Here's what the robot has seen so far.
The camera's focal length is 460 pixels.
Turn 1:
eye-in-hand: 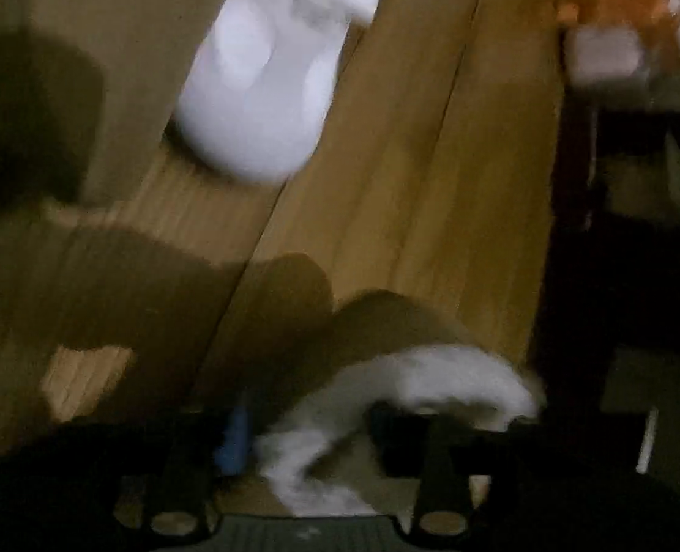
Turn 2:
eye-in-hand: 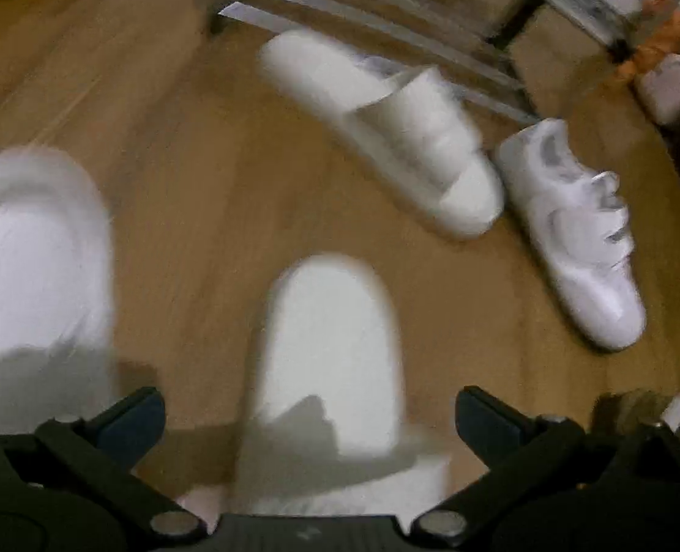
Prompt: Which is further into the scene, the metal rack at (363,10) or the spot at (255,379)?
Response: the metal rack at (363,10)

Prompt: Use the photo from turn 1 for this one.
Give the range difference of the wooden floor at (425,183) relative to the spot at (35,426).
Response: about 253 millimetres

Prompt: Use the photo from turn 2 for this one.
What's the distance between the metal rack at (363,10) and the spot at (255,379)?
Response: about 494 millimetres

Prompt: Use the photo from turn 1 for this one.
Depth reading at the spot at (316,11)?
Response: about 186 millimetres

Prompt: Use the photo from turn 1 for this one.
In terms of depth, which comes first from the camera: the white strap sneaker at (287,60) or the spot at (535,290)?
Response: the white strap sneaker at (287,60)

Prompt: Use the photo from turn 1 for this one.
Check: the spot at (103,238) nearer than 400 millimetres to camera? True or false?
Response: true

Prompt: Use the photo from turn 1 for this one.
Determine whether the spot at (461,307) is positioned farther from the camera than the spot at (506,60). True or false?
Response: false

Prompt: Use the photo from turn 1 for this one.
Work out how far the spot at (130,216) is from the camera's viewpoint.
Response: about 188 millimetres

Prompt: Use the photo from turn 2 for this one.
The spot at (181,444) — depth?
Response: about 221 millimetres

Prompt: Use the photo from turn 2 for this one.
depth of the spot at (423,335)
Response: about 323 millimetres

